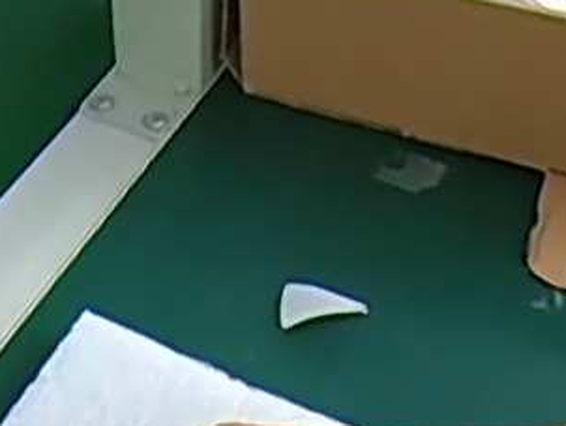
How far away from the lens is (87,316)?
0.394 meters

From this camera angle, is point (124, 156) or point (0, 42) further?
point (0, 42)

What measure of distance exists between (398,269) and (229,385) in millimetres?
79

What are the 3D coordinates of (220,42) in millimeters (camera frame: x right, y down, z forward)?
(-25, -68, 479)

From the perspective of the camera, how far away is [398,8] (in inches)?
17.08

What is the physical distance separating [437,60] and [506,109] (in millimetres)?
31

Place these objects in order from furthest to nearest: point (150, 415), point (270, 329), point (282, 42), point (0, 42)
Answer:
point (0, 42) > point (282, 42) > point (270, 329) > point (150, 415)

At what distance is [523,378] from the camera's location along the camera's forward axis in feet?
1.355

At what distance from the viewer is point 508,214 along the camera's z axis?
45.4 cm

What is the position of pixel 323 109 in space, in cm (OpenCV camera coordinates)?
(1.6, -4.1, 48.3)

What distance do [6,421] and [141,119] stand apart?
0.152m

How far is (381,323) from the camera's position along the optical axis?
1.358 ft

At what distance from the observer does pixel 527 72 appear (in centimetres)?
43.4

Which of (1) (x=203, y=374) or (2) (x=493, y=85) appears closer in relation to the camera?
(1) (x=203, y=374)

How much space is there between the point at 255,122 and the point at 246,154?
0.017m

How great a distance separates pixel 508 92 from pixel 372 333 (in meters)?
0.102

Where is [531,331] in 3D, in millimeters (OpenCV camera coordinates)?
(83, 39, 422)

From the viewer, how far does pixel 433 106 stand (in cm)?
46.2

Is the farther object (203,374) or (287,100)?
(287,100)

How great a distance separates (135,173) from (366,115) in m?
0.093

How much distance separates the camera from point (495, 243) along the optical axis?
0.443m

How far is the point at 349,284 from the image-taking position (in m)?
0.423

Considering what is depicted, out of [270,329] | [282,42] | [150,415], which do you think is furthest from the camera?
[282,42]
